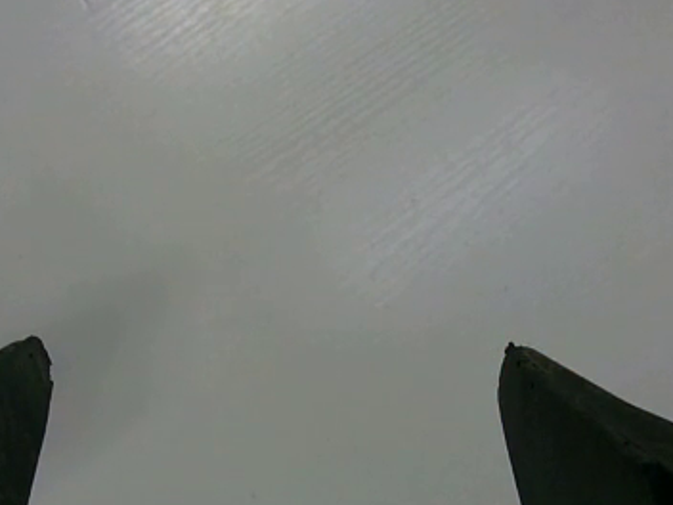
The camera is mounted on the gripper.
Which is the far one, the countertop at (270, 98) or the spot at pixel (589, 419)? The farther one is the countertop at (270, 98).
the depth at the spot at pixel (507, 142)? No need to be exact. About 0.34 m.
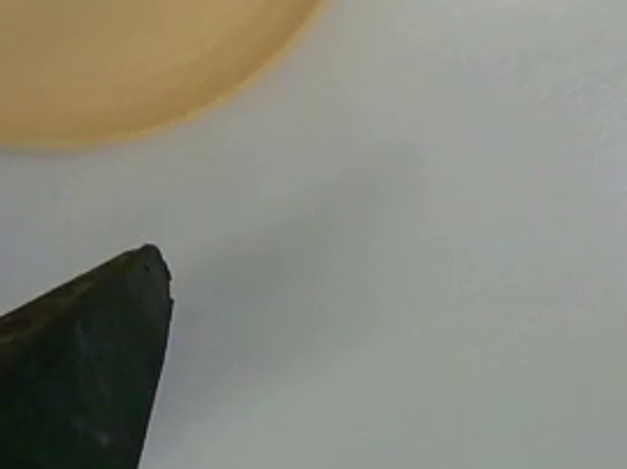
the depth at the spot at pixel (98, 35)? No need to be exact. About 0.31 m.
